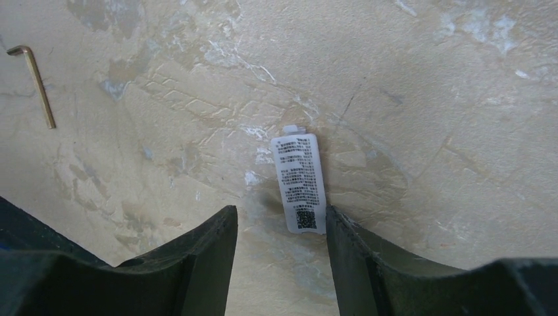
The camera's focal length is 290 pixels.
- the Allen key at (20,49) horizontal side vs hand: left
